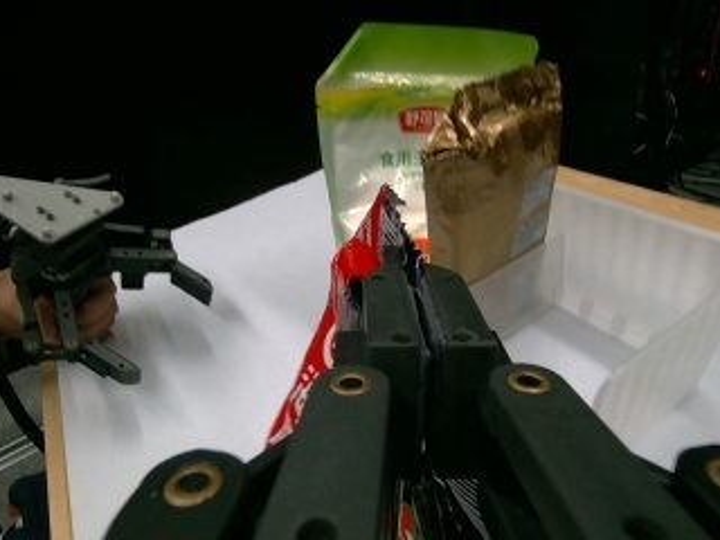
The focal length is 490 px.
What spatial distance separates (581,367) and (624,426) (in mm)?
82

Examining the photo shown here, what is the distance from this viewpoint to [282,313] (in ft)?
1.392

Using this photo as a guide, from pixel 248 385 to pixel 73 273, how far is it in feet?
0.496

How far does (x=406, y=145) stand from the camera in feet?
1.156

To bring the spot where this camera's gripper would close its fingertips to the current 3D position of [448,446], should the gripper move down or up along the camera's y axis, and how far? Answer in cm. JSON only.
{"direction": "down", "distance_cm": 2.0}

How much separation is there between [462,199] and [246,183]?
1182 mm

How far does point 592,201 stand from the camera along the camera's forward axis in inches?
11.98

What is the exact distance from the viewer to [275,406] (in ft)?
1.109

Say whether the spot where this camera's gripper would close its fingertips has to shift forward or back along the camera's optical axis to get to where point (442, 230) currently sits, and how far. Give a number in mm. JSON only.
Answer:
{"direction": "forward", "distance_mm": 158}

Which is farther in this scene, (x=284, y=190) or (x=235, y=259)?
(x=284, y=190)

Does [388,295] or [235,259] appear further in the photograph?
[235,259]

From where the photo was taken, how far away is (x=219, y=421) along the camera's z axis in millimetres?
337

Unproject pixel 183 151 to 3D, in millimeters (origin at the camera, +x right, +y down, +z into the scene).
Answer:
(-444, -298, 1236)

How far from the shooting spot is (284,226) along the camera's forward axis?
55.9 centimetres

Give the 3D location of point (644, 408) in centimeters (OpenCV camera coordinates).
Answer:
(14.1, 6.8, 23.7)

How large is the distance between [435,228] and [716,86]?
2016 millimetres

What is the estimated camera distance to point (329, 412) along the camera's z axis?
6.4cm

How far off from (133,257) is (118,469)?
15.5 cm

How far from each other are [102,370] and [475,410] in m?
0.329

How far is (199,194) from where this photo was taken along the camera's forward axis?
1.305 m

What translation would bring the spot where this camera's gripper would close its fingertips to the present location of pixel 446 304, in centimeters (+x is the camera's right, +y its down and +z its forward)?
(0.5, -0.2, -2.2)

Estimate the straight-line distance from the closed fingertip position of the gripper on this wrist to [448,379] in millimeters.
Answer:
36

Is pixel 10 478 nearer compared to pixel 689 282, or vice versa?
pixel 689 282

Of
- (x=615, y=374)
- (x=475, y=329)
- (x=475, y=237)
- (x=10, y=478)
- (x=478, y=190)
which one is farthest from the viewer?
(x=10, y=478)

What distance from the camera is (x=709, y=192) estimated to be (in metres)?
1.622

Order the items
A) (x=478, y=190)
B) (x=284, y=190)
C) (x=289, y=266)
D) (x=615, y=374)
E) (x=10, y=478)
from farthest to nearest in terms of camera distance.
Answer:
1. (x=10, y=478)
2. (x=284, y=190)
3. (x=289, y=266)
4. (x=478, y=190)
5. (x=615, y=374)

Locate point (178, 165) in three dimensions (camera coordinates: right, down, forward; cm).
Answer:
(-45.8, -26.6, 124.3)
